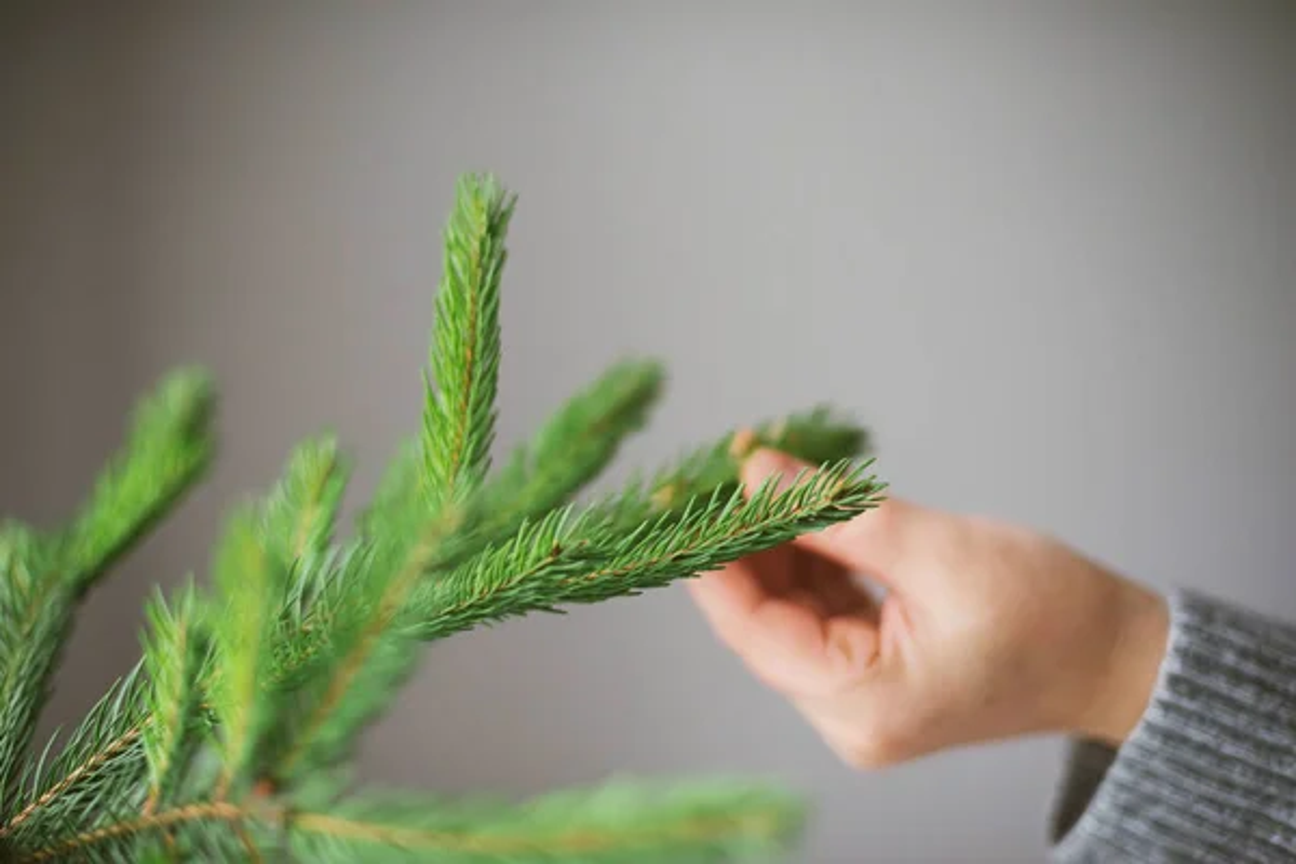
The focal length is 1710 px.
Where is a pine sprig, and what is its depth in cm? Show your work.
Location: (636, 554)
Edges: (411, 610), (878, 484)
Apparent size = √((878 − 411)² + (610 − 484)²) = 484 px
Physical size ≈ 14.0 cm
Distance from the camera = focal length × physical size ÷ apparent size = 1710 × 14.0 ÷ 484 = 49.5 cm
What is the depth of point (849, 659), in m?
0.727
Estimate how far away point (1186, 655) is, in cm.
74.5
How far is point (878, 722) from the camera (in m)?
0.742
